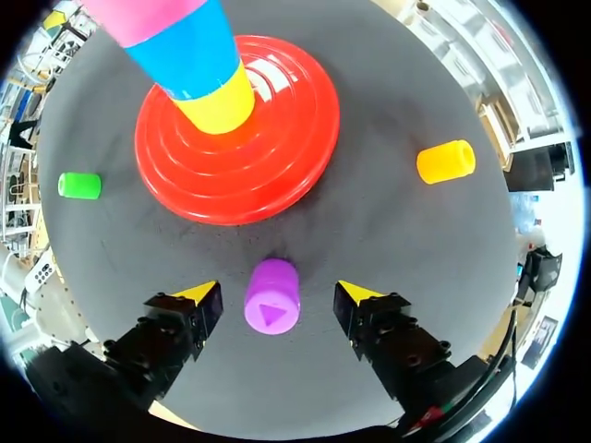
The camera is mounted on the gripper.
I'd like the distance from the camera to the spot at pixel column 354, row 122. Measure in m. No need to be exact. I'd say 0.14 m.
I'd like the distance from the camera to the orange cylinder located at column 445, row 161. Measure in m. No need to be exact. I'd say 0.11 m.
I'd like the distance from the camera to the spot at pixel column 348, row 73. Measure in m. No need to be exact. I'd say 0.14 m.
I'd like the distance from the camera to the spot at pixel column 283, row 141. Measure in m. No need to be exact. I'd say 0.12 m.
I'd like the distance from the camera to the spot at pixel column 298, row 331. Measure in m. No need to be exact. I'd say 0.16 m.
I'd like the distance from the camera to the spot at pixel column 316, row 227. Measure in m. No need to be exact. I'd say 0.15 m.
